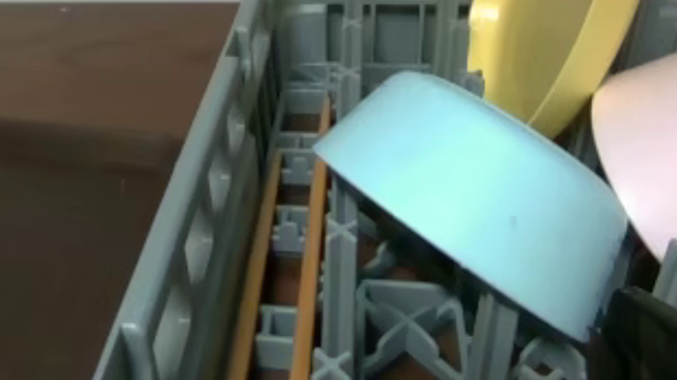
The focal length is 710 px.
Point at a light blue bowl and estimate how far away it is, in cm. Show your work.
Location: (490, 191)
Edges: (361, 102), (608, 275)
Span in pixels = sqrt((608 - 361)^2 + (275 - 102)^2) = 302 px
Actual span: about 10.0 cm
Depth = focal length * actual span / span in pixels = 710 * 10.0 / 302 = 23.5 cm
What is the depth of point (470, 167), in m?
0.224
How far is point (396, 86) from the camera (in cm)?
26.0
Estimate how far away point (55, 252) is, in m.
0.356
